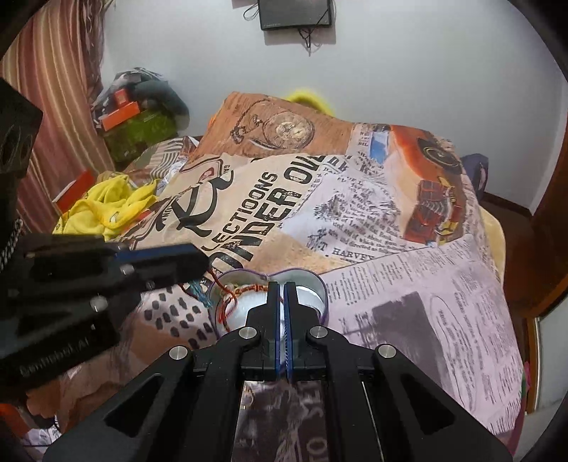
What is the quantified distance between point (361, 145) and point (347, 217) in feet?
1.311

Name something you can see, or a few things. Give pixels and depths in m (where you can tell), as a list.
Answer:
- gold-and-orange bracelet (249, 288)
- purple heart-shaped tin (316, 283): 0.179 m

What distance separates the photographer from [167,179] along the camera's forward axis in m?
0.610

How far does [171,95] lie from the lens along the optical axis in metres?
1.191

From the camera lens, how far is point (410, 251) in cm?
22.5

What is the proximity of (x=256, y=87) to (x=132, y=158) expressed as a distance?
3.269 feet

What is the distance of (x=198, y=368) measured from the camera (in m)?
0.064

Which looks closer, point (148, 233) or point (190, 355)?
point (190, 355)

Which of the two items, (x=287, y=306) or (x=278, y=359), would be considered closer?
(x=278, y=359)

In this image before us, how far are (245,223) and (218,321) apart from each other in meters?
0.134

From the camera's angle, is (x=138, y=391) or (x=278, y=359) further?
(x=278, y=359)

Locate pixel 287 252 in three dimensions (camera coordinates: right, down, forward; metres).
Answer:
(0.010, 0.019, 0.232)

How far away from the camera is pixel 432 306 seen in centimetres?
16.7

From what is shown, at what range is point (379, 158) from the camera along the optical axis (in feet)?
1.564

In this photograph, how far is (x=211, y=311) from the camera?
17.2cm

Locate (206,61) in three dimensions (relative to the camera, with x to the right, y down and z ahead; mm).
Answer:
(-469, -1152, 1063)

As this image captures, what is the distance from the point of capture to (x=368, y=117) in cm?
108.8

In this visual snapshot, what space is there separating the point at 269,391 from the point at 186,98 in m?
1.755
